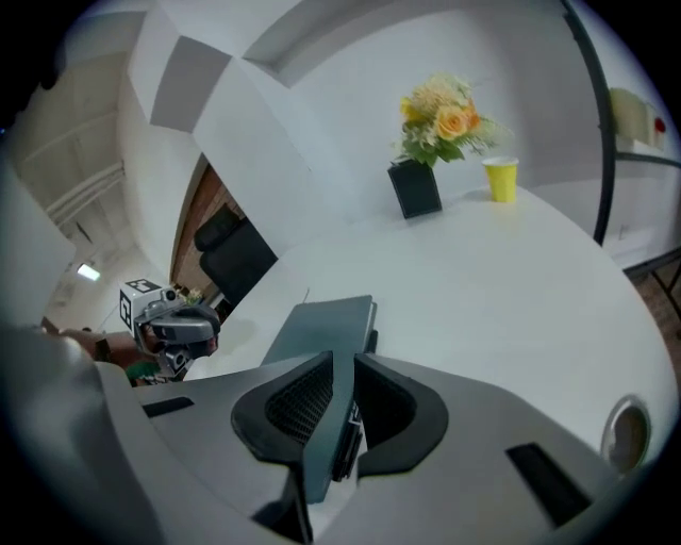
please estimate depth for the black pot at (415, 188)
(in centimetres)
~29.6cm
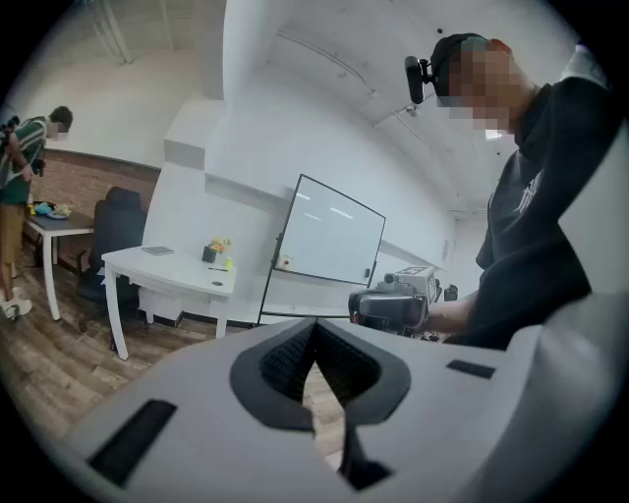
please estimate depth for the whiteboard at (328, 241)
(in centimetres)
~142.8cm
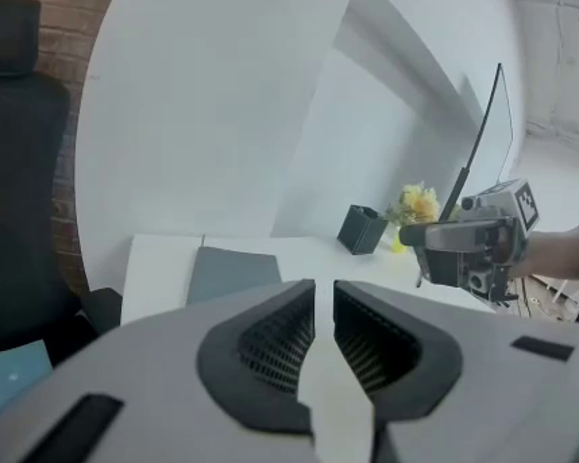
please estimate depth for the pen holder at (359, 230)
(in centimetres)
~54.3cm
